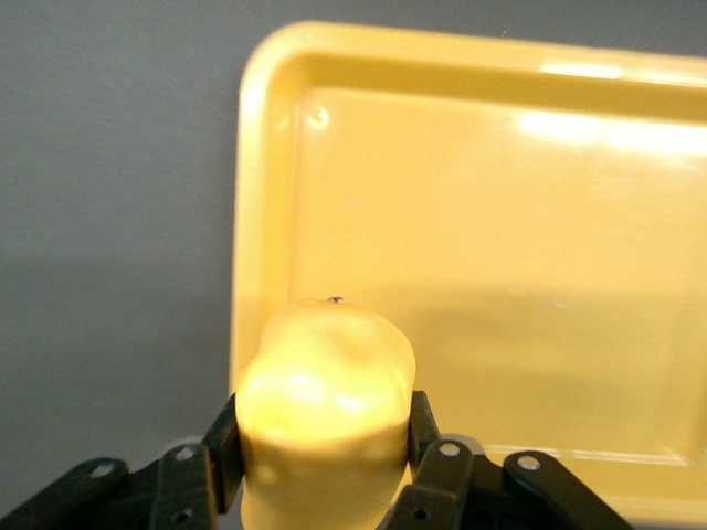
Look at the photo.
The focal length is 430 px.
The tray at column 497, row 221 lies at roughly 10 inches from the camera.
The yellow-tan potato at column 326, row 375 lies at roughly 6 inches from the camera.
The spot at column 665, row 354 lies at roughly 11 inches from the camera.
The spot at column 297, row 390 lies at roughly 5 inches from the camera.
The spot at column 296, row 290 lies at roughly 10 inches from the camera.
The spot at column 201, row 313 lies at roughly 10 inches from the camera.
